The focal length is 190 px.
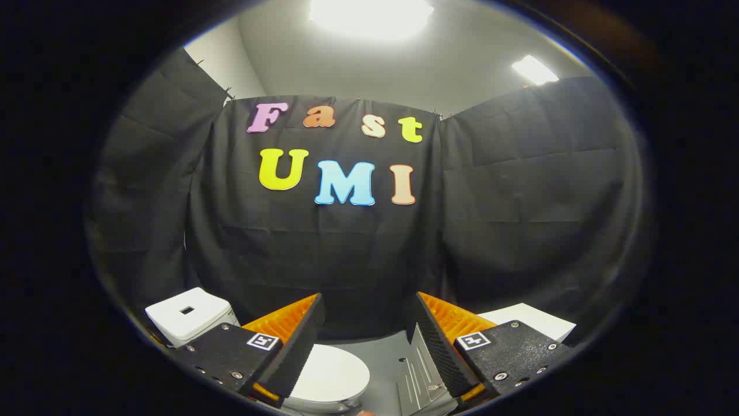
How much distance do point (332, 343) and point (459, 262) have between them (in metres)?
1.072

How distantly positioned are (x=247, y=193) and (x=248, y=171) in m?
0.177

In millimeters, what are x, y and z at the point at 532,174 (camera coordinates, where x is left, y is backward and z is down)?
(-784, -658, -199)

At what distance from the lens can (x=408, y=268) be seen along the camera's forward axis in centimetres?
116.1

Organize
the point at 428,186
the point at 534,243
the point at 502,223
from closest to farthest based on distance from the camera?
the point at 534,243 → the point at 502,223 → the point at 428,186

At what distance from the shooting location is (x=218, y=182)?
3.146 feet

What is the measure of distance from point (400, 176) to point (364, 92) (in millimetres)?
1808

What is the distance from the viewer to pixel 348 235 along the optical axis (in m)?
1.098

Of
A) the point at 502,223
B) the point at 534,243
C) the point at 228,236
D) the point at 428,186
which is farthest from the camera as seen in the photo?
the point at 428,186

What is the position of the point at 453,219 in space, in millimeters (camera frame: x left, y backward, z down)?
(-501, -1054, 78)

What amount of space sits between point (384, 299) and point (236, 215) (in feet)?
3.673

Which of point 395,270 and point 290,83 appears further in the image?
point 290,83

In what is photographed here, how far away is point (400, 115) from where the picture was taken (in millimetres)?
1398

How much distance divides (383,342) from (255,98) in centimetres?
248.9

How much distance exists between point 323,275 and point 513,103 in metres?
1.709

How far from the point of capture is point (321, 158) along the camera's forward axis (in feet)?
3.857

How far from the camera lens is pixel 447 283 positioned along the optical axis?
41.25 inches

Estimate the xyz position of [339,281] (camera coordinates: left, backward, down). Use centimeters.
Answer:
(18.2, -104.1, 49.7)

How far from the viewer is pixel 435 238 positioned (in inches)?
45.85

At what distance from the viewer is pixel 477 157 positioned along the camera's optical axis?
100.6 cm

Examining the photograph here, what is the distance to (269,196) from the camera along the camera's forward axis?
1.051 metres

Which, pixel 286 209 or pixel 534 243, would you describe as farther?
pixel 286 209

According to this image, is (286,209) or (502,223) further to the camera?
(286,209)
